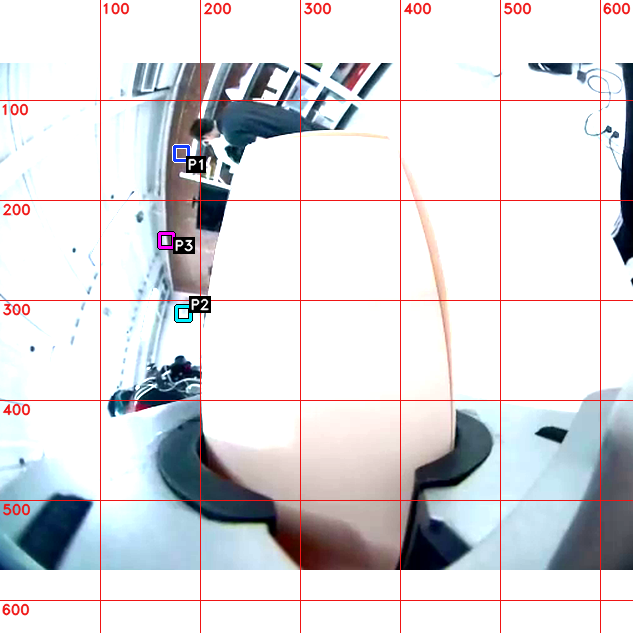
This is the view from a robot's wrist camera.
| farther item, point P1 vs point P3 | point P3 |
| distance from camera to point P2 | 4.7 metres |
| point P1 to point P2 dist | 4.0 metres |
